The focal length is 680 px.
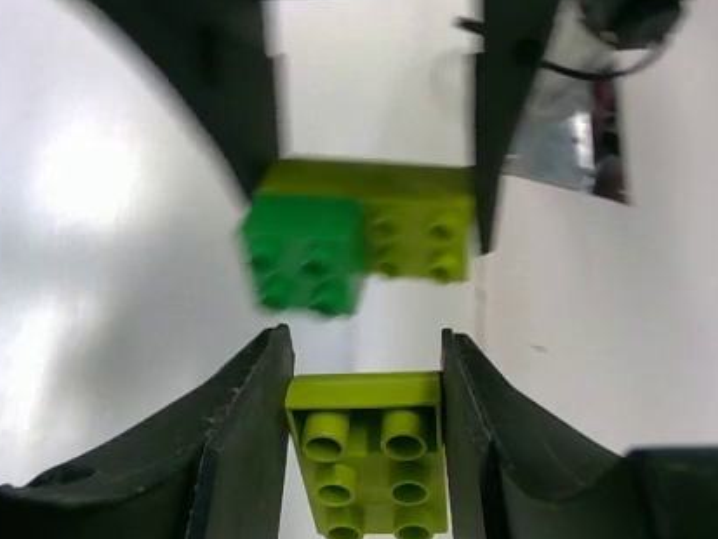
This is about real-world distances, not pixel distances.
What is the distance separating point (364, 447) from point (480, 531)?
0.063 m

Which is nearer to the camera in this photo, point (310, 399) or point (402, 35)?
point (310, 399)

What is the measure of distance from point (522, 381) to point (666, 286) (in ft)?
0.506

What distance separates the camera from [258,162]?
0.686 ft

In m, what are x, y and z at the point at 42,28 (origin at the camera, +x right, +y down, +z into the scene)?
(-0.177, -0.135, 0.389)

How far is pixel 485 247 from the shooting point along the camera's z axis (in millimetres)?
213

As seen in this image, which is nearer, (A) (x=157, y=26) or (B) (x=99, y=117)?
(A) (x=157, y=26)

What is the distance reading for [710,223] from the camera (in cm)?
53.4

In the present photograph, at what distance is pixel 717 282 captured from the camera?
51.8cm

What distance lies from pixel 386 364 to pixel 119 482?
1.105 feet

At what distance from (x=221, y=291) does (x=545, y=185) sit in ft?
0.799

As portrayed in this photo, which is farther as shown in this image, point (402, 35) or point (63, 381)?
point (402, 35)

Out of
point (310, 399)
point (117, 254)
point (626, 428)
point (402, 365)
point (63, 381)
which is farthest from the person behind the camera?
point (626, 428)

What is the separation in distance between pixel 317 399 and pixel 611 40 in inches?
14.66

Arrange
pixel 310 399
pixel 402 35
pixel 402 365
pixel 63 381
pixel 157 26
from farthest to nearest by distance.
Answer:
pixel 402 35 → pixel 402 365 → pixel 63 381 → pixel 157 26 → pixel 310 399

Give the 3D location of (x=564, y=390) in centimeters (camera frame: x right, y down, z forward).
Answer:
(13.5, 7.9, 44.0)

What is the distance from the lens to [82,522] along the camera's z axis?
5.1cm

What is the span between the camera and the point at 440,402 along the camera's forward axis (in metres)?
0.137

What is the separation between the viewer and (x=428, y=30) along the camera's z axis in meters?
0.490

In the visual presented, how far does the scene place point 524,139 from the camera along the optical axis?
19.19 inches

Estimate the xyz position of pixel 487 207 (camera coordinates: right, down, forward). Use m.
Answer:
(0.038, -0.018, 0.200)

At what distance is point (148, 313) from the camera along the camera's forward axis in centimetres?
36.6

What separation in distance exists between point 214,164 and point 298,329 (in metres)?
0.108
